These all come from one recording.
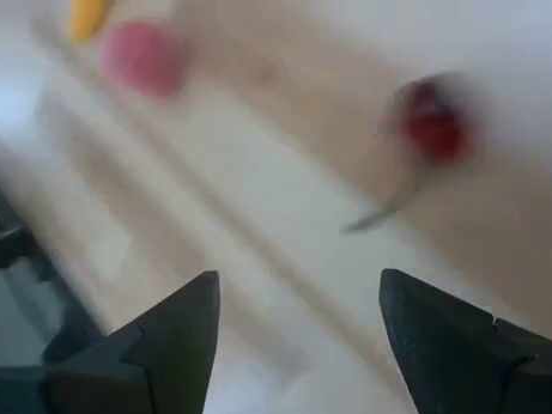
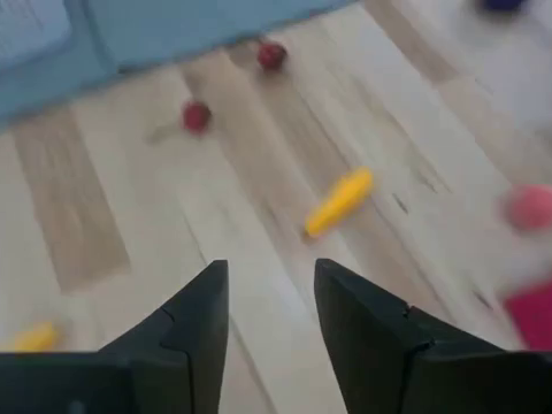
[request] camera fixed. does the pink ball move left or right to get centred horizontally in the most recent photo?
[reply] left
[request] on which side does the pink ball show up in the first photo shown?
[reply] left
